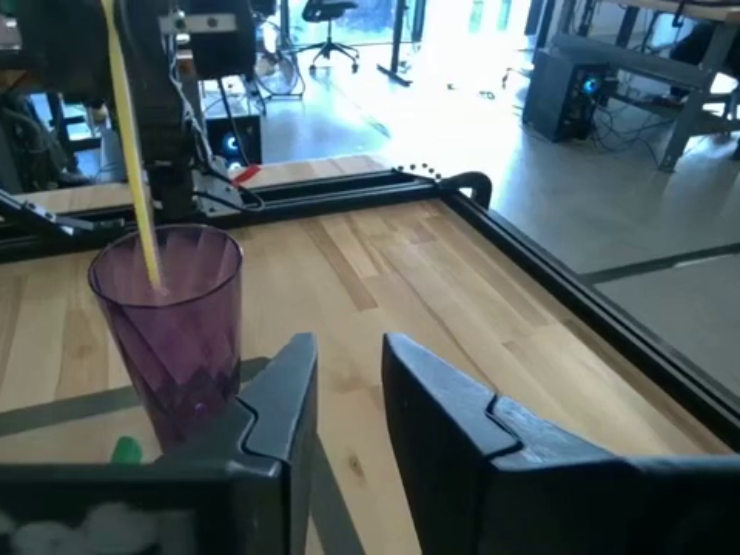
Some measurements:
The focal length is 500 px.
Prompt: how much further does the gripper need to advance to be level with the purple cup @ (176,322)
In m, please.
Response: 0.153 m

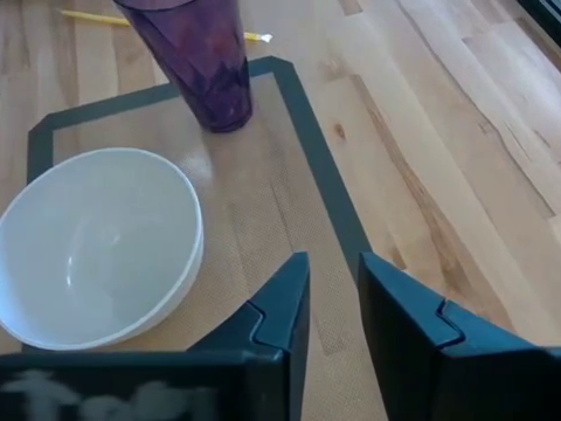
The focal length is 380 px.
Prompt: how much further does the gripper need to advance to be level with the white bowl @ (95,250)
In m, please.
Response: 0.190 m

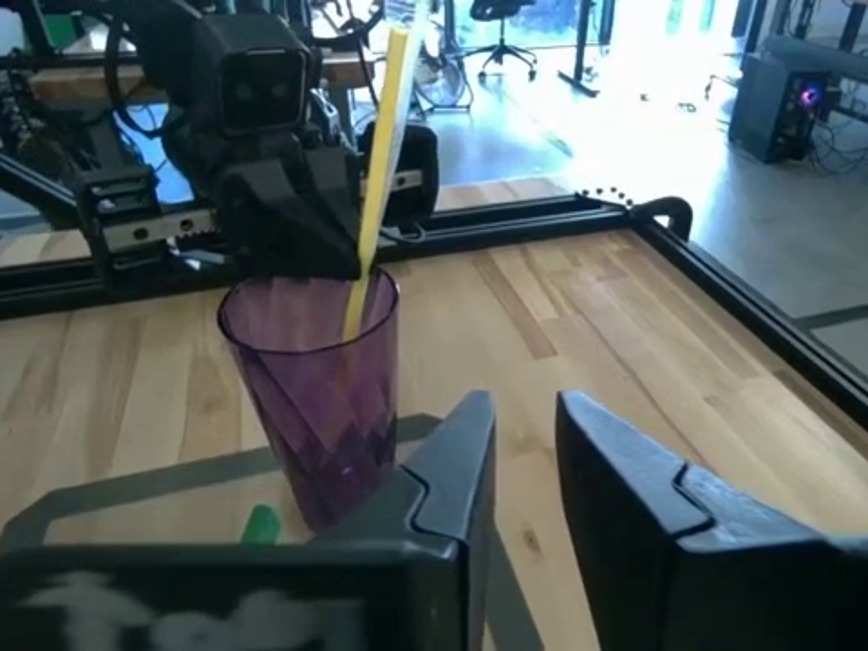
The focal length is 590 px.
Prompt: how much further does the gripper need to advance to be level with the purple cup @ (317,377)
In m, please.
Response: 0.153 m

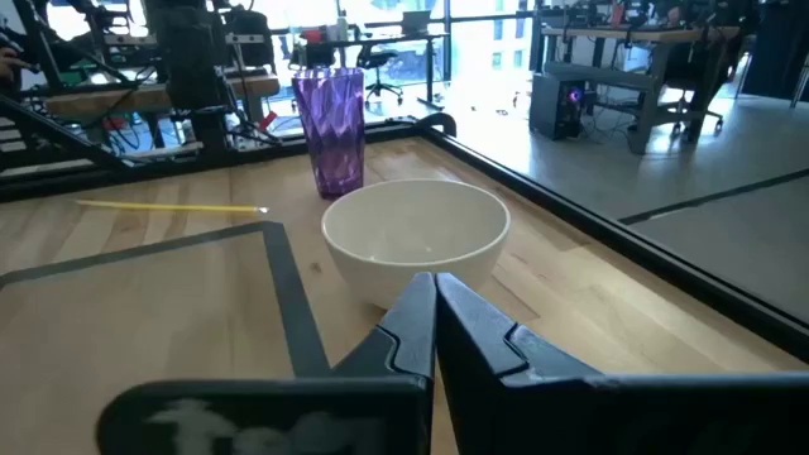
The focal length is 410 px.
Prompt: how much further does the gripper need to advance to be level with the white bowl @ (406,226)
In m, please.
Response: 0.269 m

